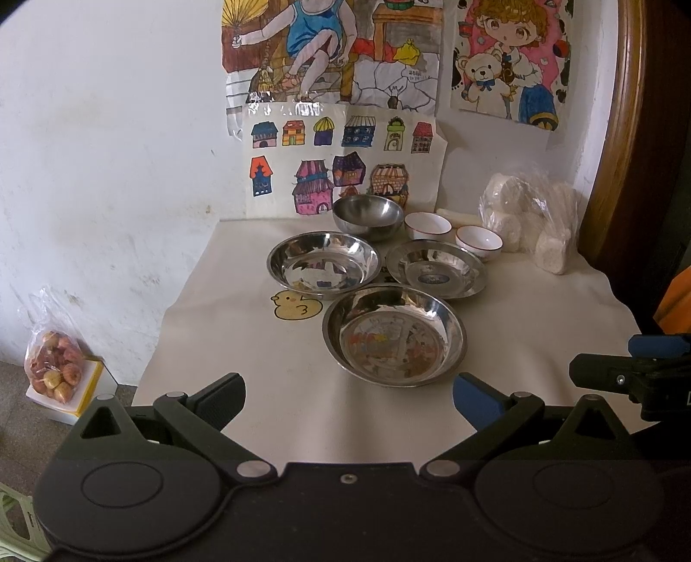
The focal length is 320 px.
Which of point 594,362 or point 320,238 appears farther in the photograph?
point 320,238

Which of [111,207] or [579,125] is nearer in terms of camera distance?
[579,125]

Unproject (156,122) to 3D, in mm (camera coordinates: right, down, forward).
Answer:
(-372, -338, 474)

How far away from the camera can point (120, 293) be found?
2.383 ft

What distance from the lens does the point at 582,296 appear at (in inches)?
18.59

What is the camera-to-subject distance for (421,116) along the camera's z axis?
1.691 ft

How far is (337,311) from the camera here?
401 mm

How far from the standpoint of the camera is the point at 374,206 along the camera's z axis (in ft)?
1.940

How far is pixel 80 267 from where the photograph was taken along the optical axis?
0.661m

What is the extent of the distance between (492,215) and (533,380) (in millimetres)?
334

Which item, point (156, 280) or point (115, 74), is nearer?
point (115, 74)

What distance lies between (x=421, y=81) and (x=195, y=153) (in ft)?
1.455

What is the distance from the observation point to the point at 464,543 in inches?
1.49

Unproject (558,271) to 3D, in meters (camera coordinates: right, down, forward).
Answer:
(0.388, -0.048, 0.507)

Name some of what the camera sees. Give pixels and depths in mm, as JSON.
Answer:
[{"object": "cream-covered table", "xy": [242, 345], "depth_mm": 380}, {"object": "wall", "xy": [172, 144], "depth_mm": 510}, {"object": "steel bowl", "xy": [368, 216], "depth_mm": 584}, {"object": "duck sticker", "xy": [296, 304], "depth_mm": 441}]

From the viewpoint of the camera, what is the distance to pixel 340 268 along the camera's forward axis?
0.506 metres

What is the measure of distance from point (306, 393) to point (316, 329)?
9.7 centimetres

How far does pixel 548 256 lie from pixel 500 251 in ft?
0.328
